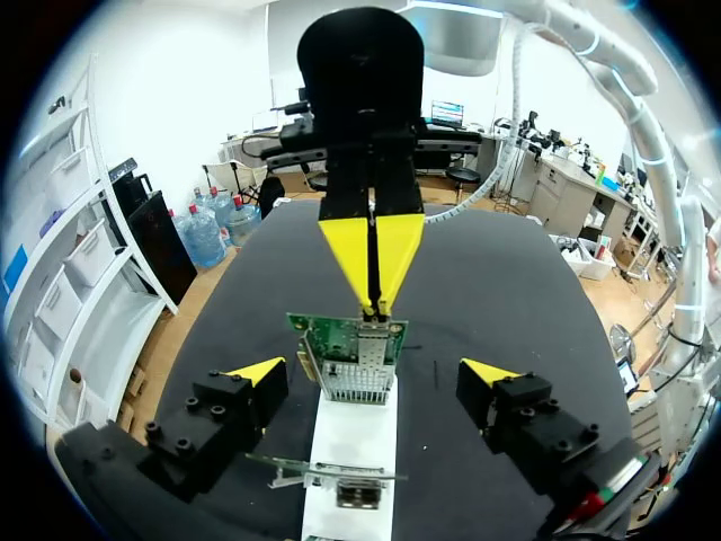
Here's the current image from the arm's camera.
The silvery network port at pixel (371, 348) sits 5 inches from the camera.
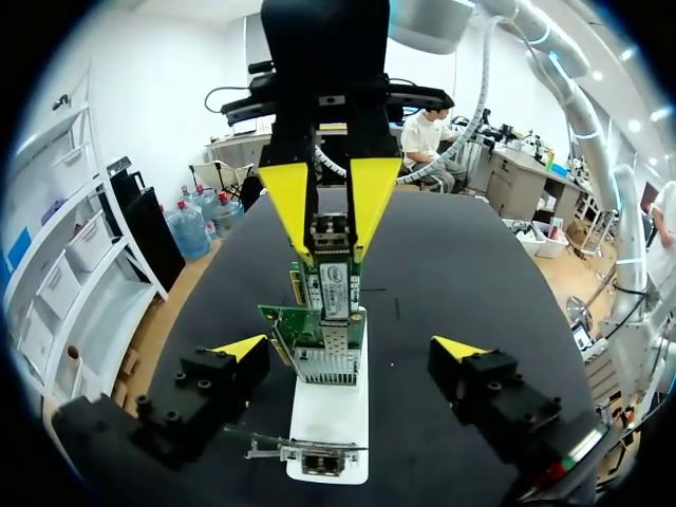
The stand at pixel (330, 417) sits 7 inches from the camera.
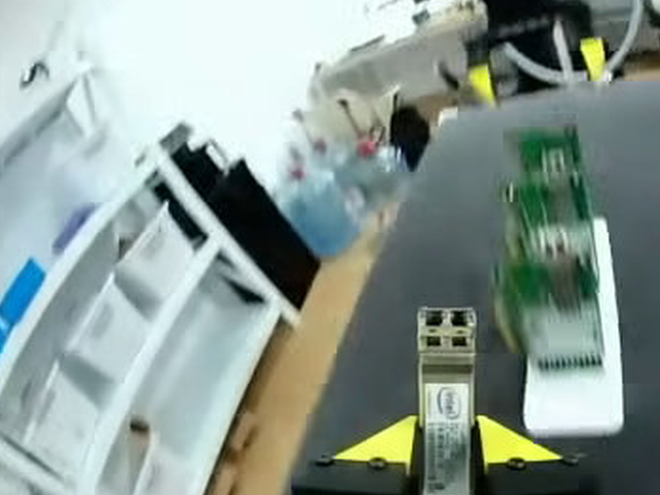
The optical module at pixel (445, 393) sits 4 inches from the camera.
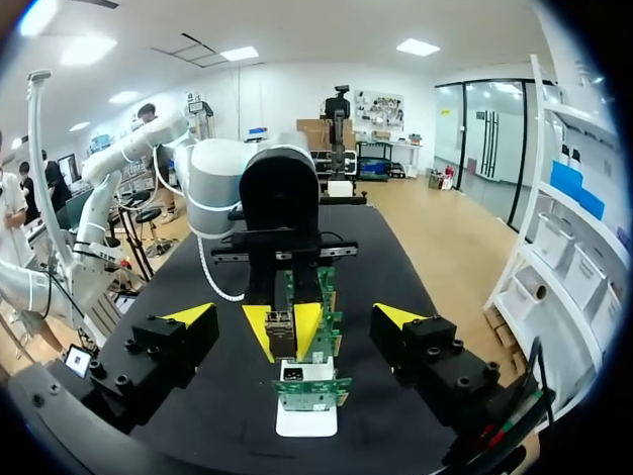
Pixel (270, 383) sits 10 inches from the camera.
